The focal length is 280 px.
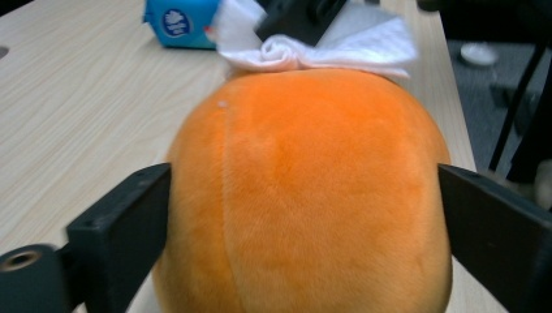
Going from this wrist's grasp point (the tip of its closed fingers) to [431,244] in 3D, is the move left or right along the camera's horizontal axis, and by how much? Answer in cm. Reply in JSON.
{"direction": "right", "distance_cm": 3.0}

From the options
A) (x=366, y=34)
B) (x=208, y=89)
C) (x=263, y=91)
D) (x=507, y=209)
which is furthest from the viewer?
(x=208, y=89)

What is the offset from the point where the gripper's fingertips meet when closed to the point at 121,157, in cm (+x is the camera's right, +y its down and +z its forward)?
(-12.9, -0.7, 10.4)

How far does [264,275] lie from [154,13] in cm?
31.1

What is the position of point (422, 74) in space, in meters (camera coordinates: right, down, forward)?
(0.141, -0.079, 0.270)

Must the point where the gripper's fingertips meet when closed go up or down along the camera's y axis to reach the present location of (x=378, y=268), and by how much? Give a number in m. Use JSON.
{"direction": "down", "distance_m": 0.019}

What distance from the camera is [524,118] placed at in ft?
3.700

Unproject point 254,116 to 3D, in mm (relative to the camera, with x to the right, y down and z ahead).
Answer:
(-6, -11, 79)

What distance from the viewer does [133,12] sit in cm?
39.6

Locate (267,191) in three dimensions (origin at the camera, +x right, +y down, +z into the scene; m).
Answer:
(-0.002, 0.009, 0.071)

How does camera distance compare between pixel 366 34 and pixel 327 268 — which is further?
pixel 366 34

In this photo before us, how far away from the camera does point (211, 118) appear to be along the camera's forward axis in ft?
0.277

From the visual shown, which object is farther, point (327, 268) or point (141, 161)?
point (141, 161)

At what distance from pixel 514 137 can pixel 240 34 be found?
133.1cm

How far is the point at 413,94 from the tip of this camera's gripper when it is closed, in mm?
191

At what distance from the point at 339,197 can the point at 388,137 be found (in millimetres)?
23

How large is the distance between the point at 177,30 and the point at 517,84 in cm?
155.8

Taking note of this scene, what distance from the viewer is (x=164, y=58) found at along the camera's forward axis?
31.1cm

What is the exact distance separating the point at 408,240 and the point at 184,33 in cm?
30.4

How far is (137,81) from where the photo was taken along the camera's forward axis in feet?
0.931

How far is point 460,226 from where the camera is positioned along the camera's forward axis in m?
0.074

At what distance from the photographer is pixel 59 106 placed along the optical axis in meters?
0.264

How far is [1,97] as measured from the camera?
277 mm

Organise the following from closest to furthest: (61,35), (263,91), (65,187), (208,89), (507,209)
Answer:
(507,209) < (263,91) < (65,187) < (208,89) < (61,35)

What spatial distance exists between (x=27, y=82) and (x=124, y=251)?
0.337 meters

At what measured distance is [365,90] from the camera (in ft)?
0.281
